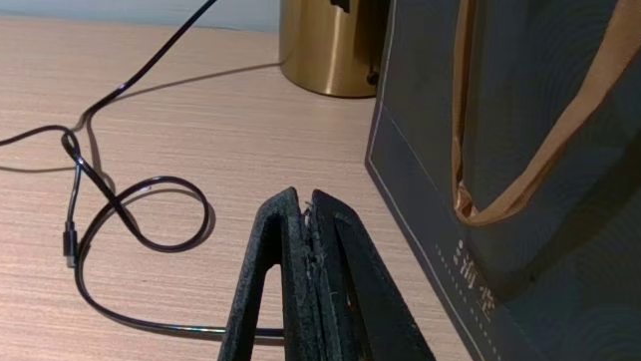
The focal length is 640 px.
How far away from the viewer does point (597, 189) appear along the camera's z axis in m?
0.247

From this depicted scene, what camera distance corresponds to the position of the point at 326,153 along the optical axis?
1.582 ft

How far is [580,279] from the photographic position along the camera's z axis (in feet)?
0.857

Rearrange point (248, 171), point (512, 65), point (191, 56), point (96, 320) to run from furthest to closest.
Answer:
point (191, 56) > point (248, 171) > point (96, 320) > point (512, 65)

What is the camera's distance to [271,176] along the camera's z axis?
17.92 inches

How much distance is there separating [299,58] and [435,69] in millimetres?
215

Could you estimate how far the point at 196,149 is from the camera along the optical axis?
0.474 meters

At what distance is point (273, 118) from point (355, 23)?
9.5cm

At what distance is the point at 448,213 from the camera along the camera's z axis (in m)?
0.357

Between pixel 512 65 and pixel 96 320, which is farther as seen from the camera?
pixel 96 320

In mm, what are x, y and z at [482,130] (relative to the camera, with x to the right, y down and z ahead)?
(73, -22, 308)

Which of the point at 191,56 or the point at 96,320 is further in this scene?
the point at 191,56

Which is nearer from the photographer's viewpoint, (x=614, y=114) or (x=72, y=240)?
(x=614, y=114)

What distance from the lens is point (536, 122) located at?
27.2 cm

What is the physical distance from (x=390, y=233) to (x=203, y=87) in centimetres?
21.8

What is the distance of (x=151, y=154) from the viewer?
0.464 m

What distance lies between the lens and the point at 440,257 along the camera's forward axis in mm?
371

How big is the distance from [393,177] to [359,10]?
150 mm

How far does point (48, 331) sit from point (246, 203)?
0.154 meters

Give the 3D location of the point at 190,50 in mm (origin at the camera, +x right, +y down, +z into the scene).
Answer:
(-121, -118, 591)

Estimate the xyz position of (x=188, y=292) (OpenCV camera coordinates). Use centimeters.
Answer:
(-7.7, 6.6, 36.4)

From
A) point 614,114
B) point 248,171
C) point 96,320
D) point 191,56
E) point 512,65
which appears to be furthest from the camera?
point 191,56

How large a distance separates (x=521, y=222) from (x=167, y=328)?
0.619ft
